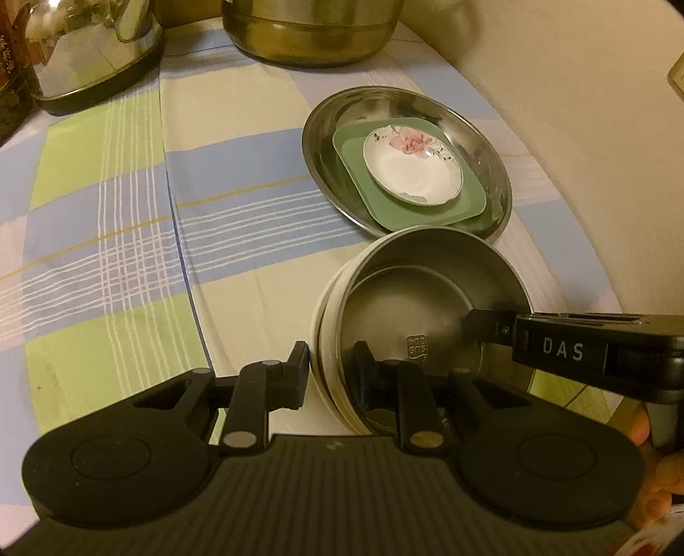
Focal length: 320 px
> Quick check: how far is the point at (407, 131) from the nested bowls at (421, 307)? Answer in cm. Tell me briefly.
The distance is about 20.6 cm.
